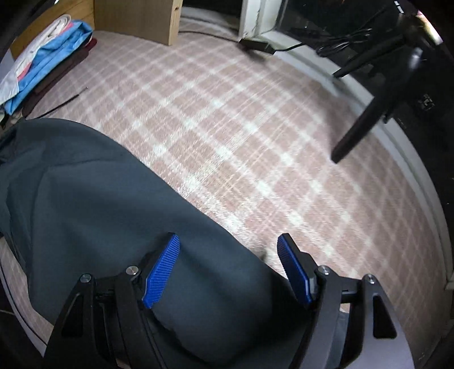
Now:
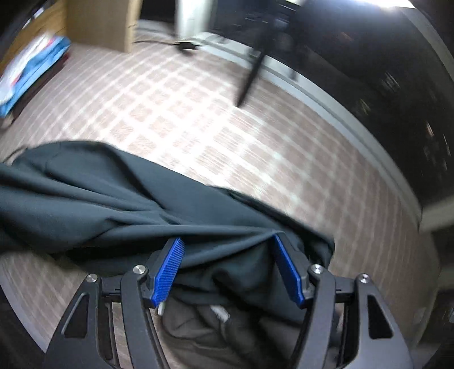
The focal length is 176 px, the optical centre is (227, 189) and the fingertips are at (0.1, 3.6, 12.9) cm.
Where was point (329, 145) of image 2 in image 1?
[408, 217]
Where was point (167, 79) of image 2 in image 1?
[230, 93]
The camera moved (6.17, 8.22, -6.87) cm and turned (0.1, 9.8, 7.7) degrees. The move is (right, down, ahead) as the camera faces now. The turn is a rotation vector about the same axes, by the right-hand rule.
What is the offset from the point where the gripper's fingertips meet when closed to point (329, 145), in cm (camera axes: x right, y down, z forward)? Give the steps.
Match in image 1: (408, 217)
Lens distortion: too large to triangulate
Depth: about 25.8 cm
Right of the camera: about 17.4 cm
Down from the camera: about -7.4 cm
Offset = (right, down, depth) - fingertips = (17.4, -7.4, 25.8) - (0.1, 3.6, 12.9) = (17.3, -11.0, 12.9) cm
Would the fingertips close on that exact spot? no
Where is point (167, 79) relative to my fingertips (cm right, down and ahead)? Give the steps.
Match in image 1: (230, 93)
Lens distortion: too large to triangulate
Depth: about 23.9 cm
Right of the camera: about -10.1 cm
Down from the camera: about -18.4 cm
Offset = (right, down, depth) - fingertips = (-10.1, -18.4, 23.9) - (0.1, 3.6, 12.9) = (-10.2, -22.0, 11.0) cm
Would the fingertips close on that exact spot? no
